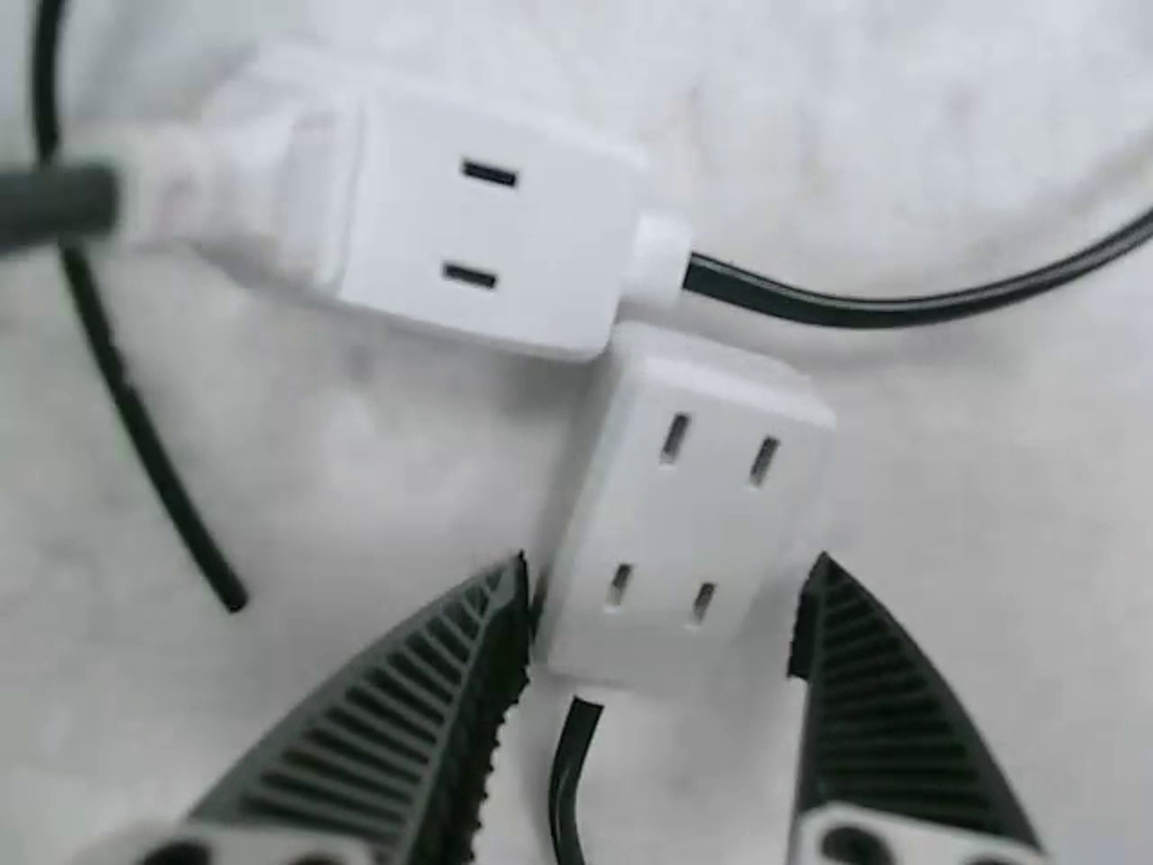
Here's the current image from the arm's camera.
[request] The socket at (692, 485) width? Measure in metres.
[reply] 0.026 m
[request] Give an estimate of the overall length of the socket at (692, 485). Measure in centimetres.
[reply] 4.5 cm
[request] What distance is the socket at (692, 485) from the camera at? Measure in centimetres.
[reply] 9.5 cm
